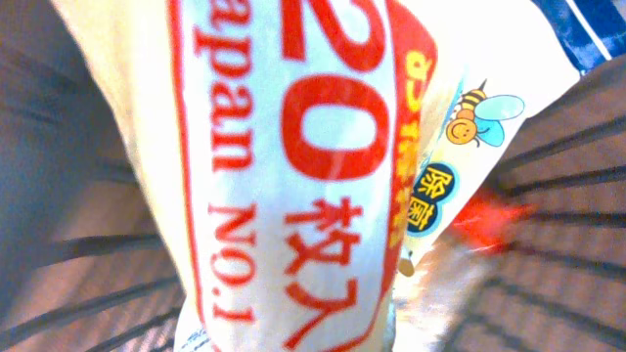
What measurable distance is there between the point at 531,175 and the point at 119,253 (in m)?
0.301

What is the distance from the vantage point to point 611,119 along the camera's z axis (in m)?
0.187

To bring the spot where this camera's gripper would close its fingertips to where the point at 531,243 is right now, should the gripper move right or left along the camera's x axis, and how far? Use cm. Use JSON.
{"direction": "right", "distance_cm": 17.5}

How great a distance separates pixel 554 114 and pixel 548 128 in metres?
0.014

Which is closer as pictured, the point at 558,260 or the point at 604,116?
the point at 604,116

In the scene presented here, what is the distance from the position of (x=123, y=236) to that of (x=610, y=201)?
0.293 meters

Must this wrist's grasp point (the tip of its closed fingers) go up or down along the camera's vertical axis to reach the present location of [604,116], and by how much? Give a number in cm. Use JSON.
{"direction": "up", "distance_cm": 7.0}

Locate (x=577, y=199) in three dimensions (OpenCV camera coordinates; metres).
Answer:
(0.191, 0.017, 0.228)

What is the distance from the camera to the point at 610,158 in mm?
203

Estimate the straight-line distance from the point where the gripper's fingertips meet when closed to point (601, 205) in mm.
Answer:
227

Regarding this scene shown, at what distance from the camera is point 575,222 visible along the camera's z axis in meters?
0.226

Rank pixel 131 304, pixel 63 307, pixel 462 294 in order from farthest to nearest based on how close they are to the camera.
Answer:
pixel 462 294 → pixel 131 304 → pixel 63 307

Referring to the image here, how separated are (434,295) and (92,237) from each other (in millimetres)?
240

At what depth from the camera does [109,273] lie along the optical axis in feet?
0.512

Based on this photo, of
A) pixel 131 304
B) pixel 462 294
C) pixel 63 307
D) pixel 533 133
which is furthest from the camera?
pixel 462 294

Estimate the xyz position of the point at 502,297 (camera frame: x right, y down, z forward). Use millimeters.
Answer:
(151, 97, 254)

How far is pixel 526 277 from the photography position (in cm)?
24.5

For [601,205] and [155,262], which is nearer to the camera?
[155,262]

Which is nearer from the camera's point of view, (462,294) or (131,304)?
(131,304)

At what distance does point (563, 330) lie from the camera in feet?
0.668

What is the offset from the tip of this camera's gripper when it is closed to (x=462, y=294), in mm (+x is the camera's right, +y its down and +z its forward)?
(122, 63, 163)

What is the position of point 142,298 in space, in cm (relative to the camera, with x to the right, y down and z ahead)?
(-10.5, 7.4, 19.1)

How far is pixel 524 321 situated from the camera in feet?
0.760

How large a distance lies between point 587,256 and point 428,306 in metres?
0.114

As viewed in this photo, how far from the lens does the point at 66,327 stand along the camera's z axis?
0.481 feet

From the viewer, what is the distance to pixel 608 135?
195mm

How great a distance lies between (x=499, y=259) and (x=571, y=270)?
0.050 metres
